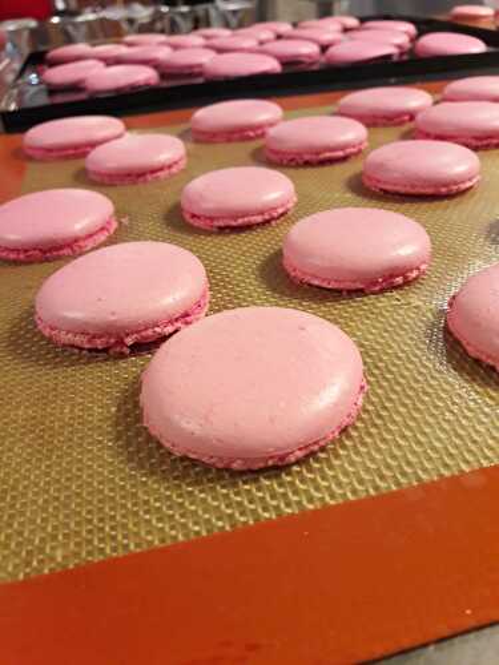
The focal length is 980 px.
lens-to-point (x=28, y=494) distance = 179 mm
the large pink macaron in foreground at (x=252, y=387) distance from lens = 186 mm
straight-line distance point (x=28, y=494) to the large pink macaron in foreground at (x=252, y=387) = 46 mm
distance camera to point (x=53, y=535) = 171 mm
